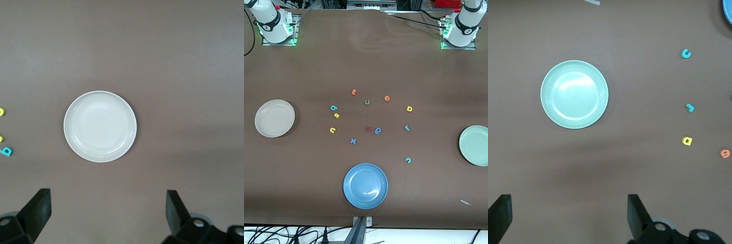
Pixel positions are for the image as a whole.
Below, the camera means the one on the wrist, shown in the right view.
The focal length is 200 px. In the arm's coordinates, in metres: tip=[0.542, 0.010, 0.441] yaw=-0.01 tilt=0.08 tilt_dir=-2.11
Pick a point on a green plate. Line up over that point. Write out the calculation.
Green plate: pixel (574, 94)
Spot straight below the gripper: (585, 122)
Offset right in the picture ≈ -0.029 m
Offset up in the picture ≈ 0.084 m
Picture right, in the arm's axes = (cos(yaw), sin(yaw)) = (cos(-0.01), sin(-0.01)) = (1.000, -0.010)
Picture up, in the arm's axes = (-sin(yaw), cos(yaw)) = (0.010, 1.000)
Move = offset right · picture right + offset up · picture up = -0.029 · (1.000, -0.010) + 0.084 · (0.010, 1.000) = (-0.028, 0.084) m
New position = tip + move = (0.542, 0.010) + (-0.028, 0.084) = (0.514, 0.094) m
Length of the move = √((-0.028)² + 0.084²) = 0.089 m
Lined up before moving (within 0.02 m)? 0.089 ≥ 0.02, so no
